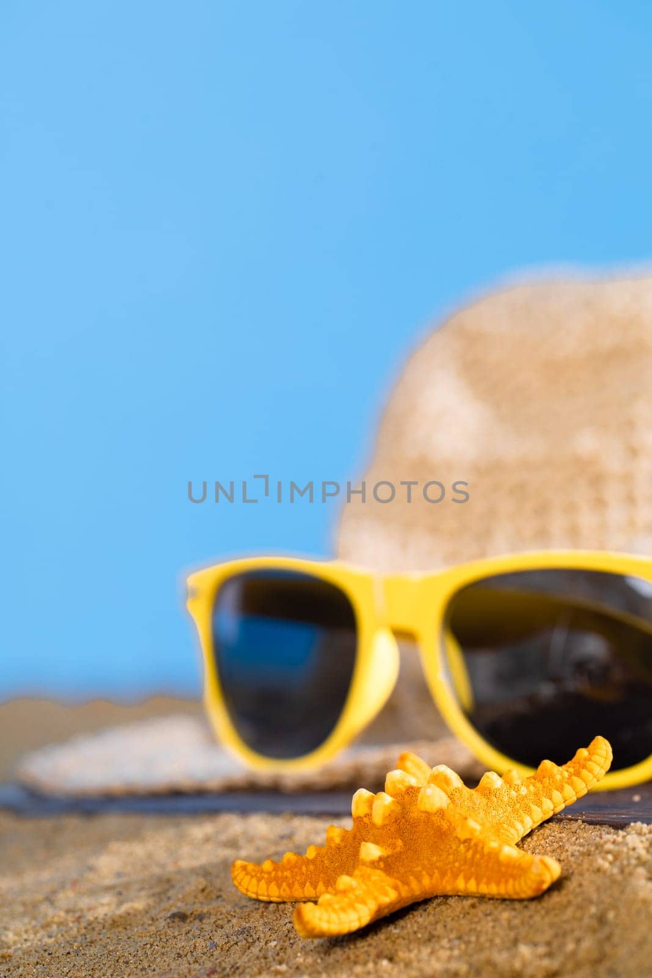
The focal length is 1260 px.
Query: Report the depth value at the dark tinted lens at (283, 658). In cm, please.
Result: Estimated at 34.0 centimetres.
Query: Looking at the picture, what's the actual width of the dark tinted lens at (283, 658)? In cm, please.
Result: Something like 5.0 centimetres.
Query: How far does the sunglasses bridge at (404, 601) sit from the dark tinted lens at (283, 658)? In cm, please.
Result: Around 5.0 centimetres.
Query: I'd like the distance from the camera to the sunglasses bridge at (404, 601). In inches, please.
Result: Estimated at 12.0 inches.
